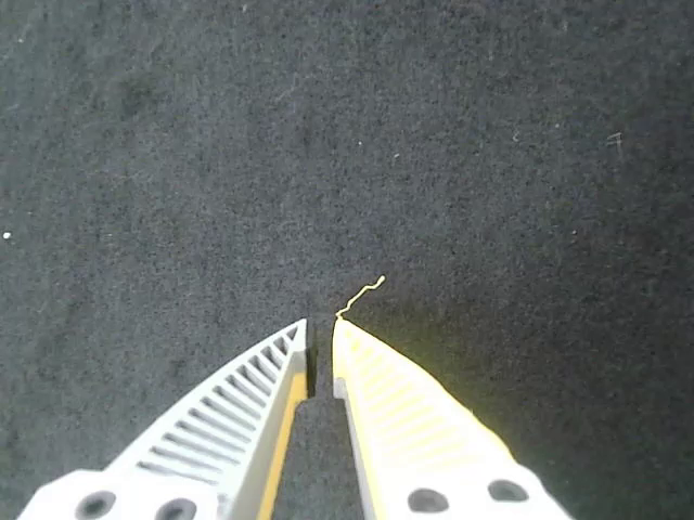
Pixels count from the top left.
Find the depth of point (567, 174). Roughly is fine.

~13 centimetres.

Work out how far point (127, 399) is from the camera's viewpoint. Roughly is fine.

~15 centimetres.

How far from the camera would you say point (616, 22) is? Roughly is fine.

~13 centimetres.

